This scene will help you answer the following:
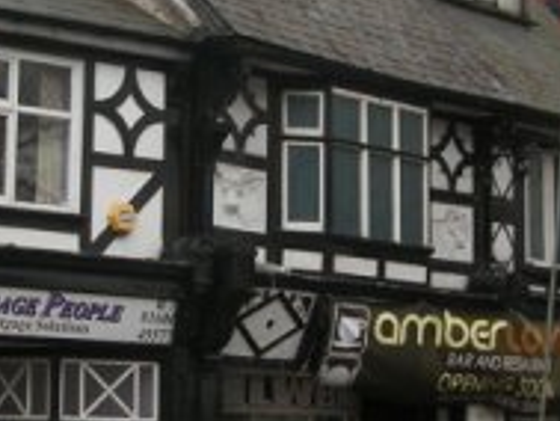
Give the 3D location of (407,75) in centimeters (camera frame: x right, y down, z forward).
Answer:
(142, -151, 2114)

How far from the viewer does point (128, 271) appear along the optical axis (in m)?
18.0

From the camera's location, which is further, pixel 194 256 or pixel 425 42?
pixel 425 42

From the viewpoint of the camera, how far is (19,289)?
56.1 feet

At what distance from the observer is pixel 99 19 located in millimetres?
18219

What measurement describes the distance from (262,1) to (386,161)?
230 cm

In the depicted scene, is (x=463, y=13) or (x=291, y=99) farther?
(x=463, y=13)

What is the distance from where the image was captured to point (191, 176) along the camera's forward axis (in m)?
18.9

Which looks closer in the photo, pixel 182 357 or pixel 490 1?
pixel 182 357

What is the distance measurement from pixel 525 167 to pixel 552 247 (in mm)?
1081

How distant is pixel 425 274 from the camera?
2166cm

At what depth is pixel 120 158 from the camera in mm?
18412

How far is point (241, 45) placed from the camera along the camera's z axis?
1895 centimetres

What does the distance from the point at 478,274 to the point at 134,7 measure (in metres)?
5.53

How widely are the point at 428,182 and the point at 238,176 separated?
308 centimetres

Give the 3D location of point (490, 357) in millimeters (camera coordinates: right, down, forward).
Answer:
(2436, 1710, 21856)

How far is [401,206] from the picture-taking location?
21.3 metres

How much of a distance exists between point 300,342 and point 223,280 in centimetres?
181

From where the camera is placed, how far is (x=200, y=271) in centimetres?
1834

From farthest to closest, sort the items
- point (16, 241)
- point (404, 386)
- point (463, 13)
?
point (463, 13) > point (404, 386) > point (16, 241)

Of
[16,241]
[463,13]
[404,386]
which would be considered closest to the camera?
[16,241]

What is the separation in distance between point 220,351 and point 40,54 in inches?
138

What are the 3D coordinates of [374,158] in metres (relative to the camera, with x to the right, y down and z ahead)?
(1.05, -0.58, 20.97)
